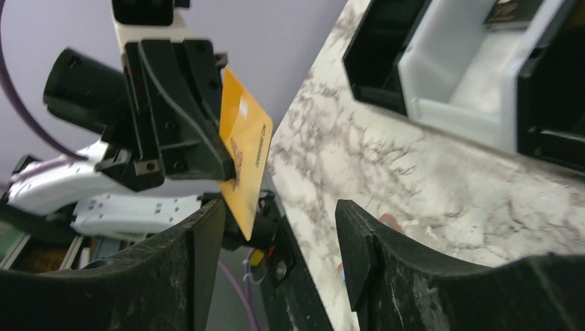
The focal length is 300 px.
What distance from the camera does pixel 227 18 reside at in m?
0.62

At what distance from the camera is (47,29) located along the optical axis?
21.79 inches

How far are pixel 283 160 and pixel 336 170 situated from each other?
19.5cm

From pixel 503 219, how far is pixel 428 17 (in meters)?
0.20

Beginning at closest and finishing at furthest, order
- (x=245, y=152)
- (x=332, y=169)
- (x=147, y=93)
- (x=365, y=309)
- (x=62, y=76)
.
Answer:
1. (x=365, y=309)
2. (x=245, y=152)
3. (x=147, y=93)
4. (x=62, y=76)
5. (x=332, y=169)

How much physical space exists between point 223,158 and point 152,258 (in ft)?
0.32

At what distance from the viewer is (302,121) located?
24.67 inches

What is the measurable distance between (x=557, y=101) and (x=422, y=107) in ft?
0.37

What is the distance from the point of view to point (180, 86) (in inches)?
7.98

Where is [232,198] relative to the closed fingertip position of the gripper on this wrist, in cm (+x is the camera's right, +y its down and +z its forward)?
(-3.1, 0.1, 3.1)

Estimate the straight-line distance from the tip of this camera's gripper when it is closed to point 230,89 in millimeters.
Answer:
64

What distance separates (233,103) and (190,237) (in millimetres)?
79

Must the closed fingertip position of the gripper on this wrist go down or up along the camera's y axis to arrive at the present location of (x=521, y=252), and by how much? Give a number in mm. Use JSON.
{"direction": "down", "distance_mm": 47}

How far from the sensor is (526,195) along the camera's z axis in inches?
9.40

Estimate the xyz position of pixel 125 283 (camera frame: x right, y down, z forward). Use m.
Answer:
(-0.034, 0.023, 0.059)

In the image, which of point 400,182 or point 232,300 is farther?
point 232,300

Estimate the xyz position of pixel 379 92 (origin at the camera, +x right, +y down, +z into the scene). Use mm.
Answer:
(105, -94, 372)

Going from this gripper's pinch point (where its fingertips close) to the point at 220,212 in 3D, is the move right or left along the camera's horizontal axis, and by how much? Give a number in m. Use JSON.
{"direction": "left", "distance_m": 0.027}

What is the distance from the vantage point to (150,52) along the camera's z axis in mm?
204

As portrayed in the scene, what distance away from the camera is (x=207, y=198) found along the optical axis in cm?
49.3

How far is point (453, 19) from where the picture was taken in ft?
0.96

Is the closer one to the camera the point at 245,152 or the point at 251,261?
the point at 245,152

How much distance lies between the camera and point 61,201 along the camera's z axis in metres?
0.41

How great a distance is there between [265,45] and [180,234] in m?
0.65

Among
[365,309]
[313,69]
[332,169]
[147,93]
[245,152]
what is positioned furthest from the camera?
[313,69]

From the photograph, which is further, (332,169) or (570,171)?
(332,169)

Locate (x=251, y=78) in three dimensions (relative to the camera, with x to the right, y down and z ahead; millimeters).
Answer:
(-101, -208, 696)
